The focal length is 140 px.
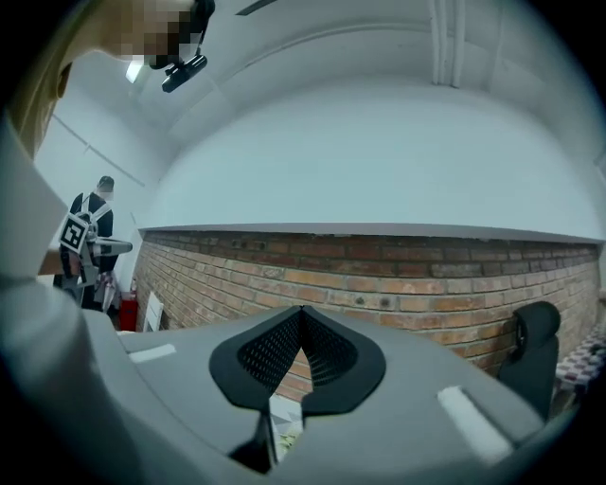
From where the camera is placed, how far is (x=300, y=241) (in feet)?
1.964

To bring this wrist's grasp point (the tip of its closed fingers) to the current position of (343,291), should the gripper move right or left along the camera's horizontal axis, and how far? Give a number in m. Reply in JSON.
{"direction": "right", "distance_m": 0.139}

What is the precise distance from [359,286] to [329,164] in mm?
468

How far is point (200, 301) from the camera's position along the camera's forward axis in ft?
2.169

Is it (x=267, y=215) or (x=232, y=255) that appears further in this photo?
(x=232, y=255)

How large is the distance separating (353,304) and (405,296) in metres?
0.179

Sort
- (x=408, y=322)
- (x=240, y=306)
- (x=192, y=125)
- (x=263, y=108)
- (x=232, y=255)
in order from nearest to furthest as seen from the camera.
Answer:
(x=408, y=322)
(x=240, y=306)
(x=232, y=255)
(x=263, y=108)
(x=192, y=125)

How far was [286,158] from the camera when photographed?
24.32 inches

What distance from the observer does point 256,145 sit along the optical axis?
2.543 feet

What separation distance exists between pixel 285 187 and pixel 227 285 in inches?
21.55

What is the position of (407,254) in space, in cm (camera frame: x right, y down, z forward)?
(36.2, 6.0, 44.0)

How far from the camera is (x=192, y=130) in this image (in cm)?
148.7

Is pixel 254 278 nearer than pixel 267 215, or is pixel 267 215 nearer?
pixel 267 215

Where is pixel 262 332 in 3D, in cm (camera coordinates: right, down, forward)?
(-2.4, 5.3, 6.8)

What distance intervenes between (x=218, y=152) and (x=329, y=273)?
126.6 cm

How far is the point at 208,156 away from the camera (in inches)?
40.35

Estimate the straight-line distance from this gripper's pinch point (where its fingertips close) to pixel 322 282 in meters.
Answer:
0.423

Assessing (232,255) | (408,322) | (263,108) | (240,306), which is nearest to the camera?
(408,322)

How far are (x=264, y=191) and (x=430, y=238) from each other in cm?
67.9

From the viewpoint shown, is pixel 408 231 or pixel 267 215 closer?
pixel 408 231

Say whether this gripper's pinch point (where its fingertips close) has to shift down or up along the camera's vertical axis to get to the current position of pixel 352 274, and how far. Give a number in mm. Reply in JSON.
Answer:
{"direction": "down", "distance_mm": 78}

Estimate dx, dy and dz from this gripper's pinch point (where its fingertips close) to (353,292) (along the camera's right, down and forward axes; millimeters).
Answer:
(173, 137, 354)

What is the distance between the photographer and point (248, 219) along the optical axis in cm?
55.1

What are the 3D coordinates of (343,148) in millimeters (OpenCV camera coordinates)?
(158, -373, 529)

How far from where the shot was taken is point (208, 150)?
43.63 inches

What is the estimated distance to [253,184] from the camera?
62.7 cm

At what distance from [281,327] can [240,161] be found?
3.056 feet
